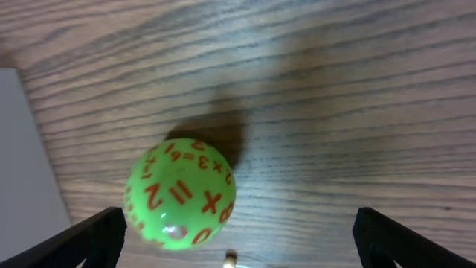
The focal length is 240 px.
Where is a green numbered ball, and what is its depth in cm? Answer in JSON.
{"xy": [181, 190], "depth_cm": 11.9}
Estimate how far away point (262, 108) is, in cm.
15.4
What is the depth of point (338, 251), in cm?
19.1
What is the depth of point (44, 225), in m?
0.207
